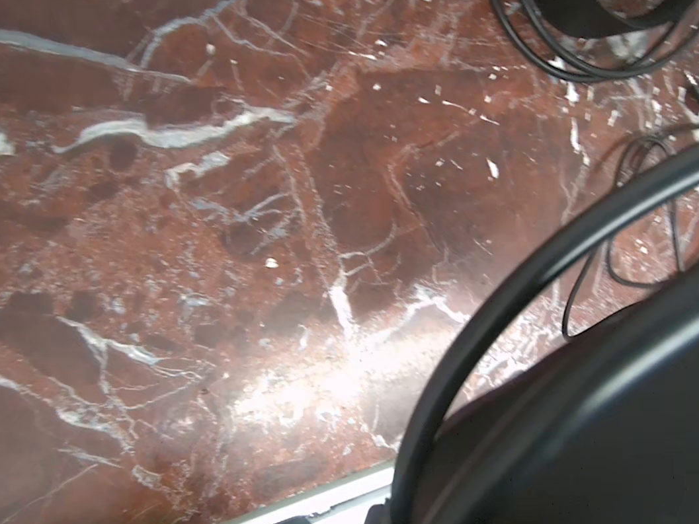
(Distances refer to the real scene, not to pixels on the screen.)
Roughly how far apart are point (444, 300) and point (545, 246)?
24.9 centimetres

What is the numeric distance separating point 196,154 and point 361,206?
0.10 meters

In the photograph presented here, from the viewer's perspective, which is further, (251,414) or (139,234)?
(251,414)

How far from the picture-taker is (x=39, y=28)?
257mm

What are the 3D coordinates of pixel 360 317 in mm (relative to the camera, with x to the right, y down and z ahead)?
(9, 36, 304)

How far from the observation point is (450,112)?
0.30 m

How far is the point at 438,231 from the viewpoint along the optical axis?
309mm

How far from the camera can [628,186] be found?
0.211ft

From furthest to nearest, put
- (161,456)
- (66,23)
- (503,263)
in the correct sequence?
1. (503,263)
2. (161,456)
3. (66,23)

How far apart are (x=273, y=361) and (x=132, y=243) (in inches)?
4.11

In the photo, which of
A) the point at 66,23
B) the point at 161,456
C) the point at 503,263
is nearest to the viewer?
the point at 66,23

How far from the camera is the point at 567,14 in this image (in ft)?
0.96

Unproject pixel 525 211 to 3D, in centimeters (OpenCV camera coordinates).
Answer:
(13.3, -3.5, 32.0)

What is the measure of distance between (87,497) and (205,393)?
0.280 ft

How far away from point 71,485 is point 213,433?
80mm

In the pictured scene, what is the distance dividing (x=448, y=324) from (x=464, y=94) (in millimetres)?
152

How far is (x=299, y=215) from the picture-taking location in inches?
11.43

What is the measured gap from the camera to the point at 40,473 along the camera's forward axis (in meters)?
0.28

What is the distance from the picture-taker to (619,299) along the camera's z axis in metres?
0.34

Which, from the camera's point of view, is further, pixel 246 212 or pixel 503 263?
pixel 503 263

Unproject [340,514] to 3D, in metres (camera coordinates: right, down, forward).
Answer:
(-0.004, 0.169, 0.316)

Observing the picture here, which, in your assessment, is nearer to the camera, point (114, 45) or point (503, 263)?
point (114, 45)

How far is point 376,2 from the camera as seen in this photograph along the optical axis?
28.6 cm
